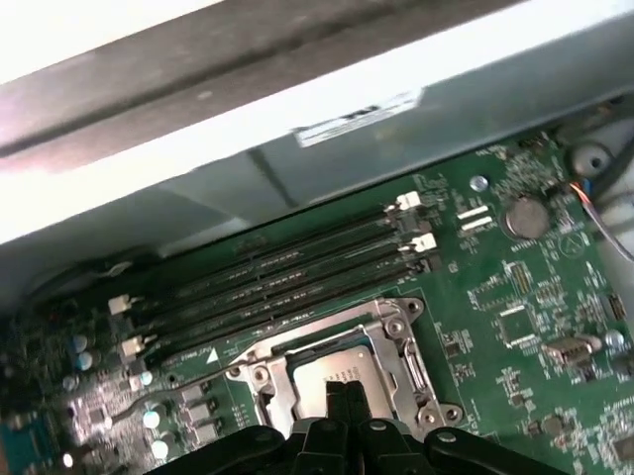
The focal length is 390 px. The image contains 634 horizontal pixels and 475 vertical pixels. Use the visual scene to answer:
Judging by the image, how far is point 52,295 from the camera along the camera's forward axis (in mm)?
191

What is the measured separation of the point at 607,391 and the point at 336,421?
16.1 centimetres

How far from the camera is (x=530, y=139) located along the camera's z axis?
0.190 meters

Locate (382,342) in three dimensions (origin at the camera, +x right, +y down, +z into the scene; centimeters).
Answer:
(3.1, 4.8, 18.7)

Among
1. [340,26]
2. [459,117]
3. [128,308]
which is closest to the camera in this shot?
[340,26]

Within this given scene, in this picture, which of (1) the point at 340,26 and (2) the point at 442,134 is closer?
(1) the point at 340,26

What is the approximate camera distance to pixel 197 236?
19.5 cm

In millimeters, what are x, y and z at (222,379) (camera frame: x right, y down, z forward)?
(-48, 69, 195)

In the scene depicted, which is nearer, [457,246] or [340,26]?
[340,26]

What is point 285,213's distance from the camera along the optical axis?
193mm

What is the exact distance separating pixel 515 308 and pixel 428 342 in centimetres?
4.7

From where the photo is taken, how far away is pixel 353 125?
3.72 inches

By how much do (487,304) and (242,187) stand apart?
14.0cm

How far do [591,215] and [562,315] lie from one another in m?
0.052

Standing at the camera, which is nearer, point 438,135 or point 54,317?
point 438,135

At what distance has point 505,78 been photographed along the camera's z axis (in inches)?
3.95

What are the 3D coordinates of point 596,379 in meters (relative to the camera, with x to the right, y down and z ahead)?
(0.138, 0.068, 0.191)

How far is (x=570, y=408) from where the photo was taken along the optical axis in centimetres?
19.1

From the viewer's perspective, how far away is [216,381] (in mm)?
195

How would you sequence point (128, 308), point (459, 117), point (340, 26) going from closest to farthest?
point (340, 26) → point (459, 117) → point (128, 308)

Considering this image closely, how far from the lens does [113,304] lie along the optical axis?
0.179 metres

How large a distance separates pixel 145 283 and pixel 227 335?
50 mm

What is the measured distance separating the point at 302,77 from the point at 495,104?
0.101 meters
